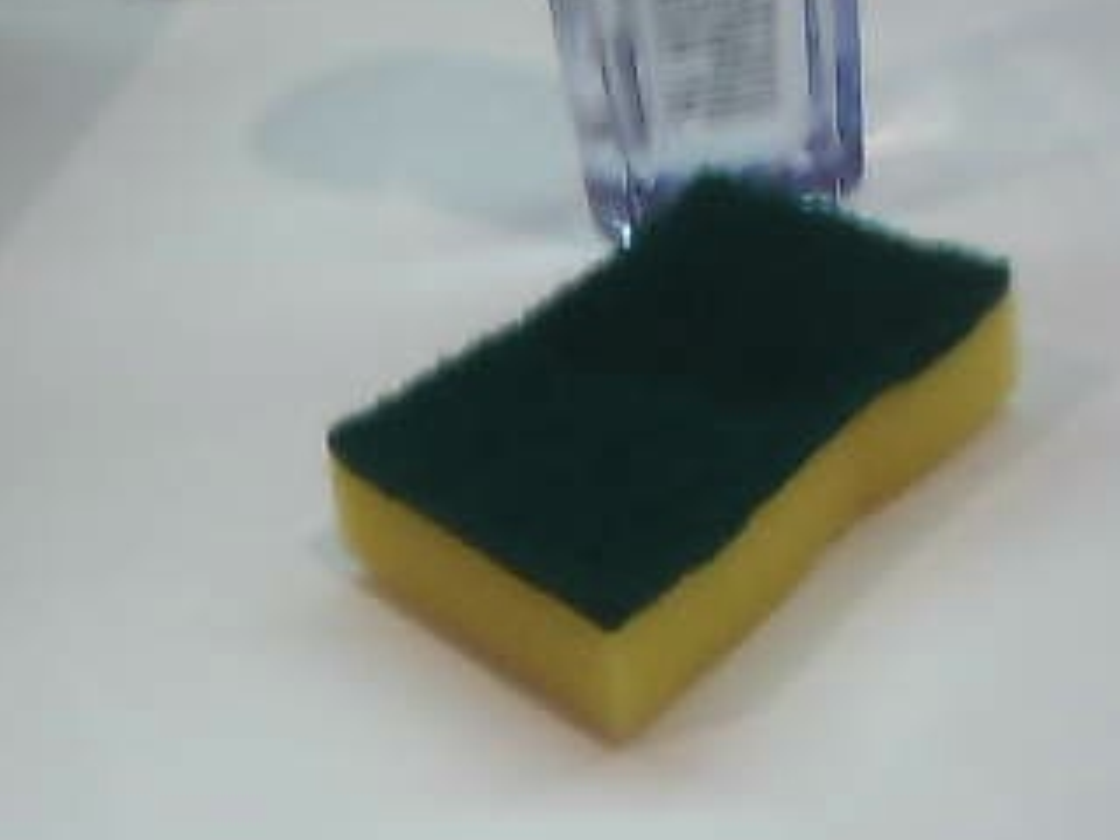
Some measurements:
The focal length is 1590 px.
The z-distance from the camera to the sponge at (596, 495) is 25.0 cm.
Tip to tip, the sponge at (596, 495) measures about 10.7 cm.
